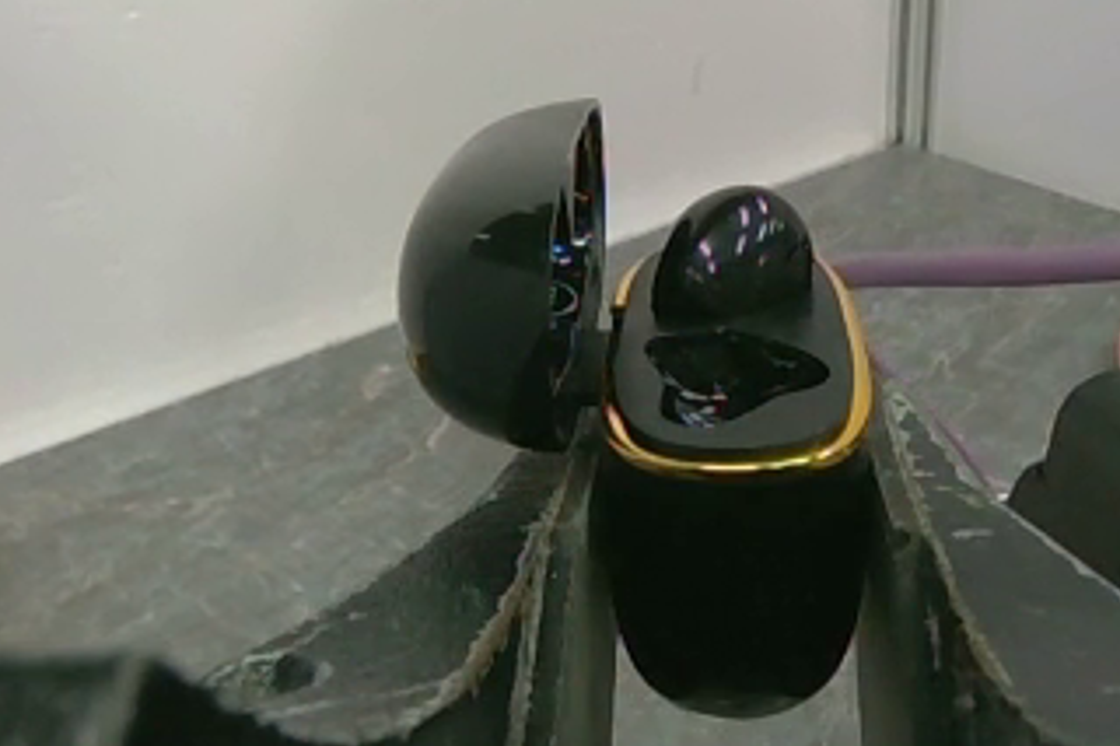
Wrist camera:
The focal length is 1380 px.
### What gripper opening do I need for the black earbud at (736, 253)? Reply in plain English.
To grasp the black earbud at (736, 253), the gripper must open about 15 millimeters.

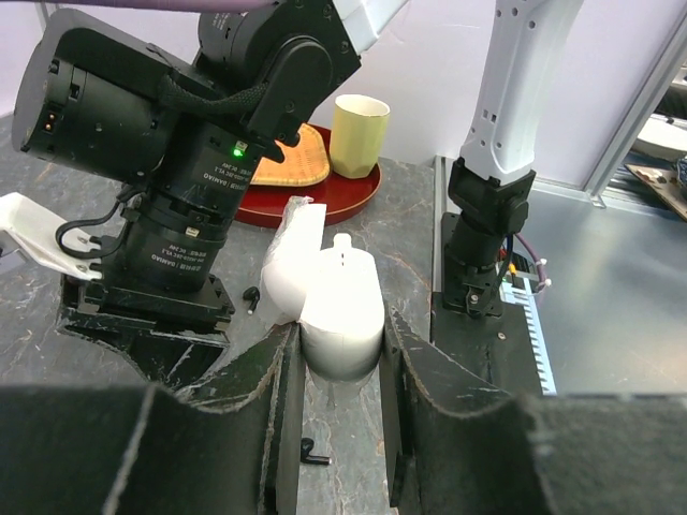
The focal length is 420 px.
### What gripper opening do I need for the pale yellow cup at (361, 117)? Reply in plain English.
To grasp the pale yellow cup at (361, 117), the gripper must open about 78 millimeters.

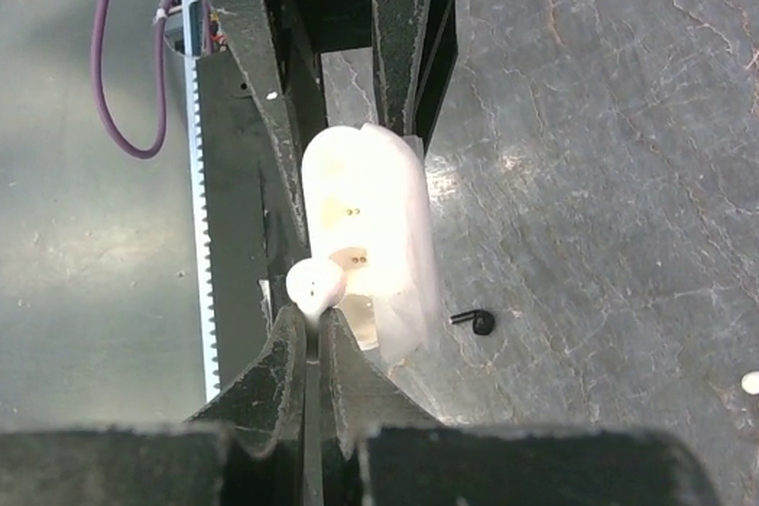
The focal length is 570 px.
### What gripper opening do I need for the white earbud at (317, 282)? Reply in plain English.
To grasp the white earbud at (317, 282), the gripper must open about 14 millimeters.

